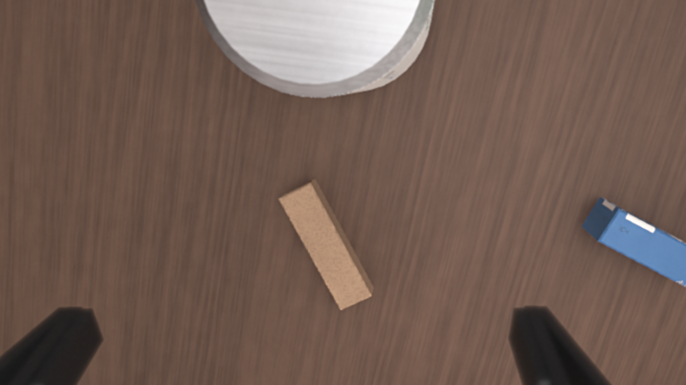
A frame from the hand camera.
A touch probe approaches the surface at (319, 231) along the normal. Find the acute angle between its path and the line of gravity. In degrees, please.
0
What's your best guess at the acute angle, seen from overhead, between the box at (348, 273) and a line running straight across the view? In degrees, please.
62
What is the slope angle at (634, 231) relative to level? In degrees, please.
0
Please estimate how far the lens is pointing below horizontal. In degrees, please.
76
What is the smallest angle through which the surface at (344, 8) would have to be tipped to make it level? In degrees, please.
0
